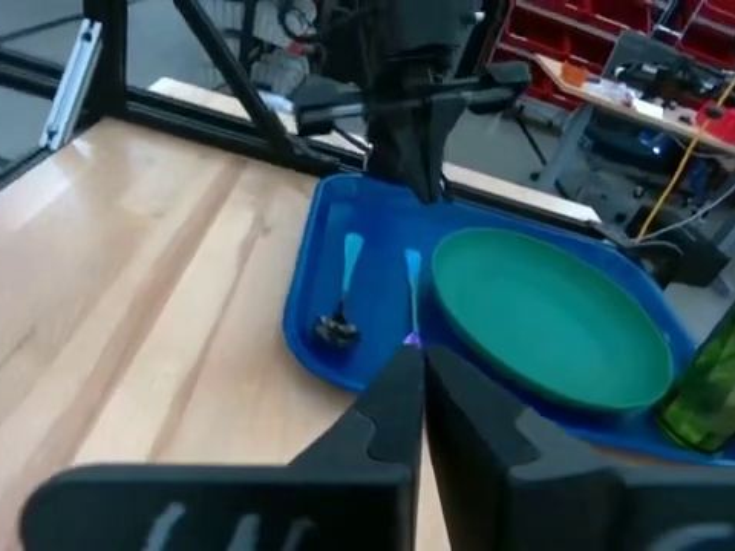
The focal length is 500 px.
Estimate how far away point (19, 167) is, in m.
0.46
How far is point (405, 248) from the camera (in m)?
0.55
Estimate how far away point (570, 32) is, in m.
3.50
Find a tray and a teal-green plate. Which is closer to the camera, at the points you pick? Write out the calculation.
Tray: at (371, 207), depth ≈ 59.6 cm
Teal-green plate: at (561, 331), depth ≈ 50.2 cm
Compare the depths: 50.2 < 59.6
Answer: teal-green plate
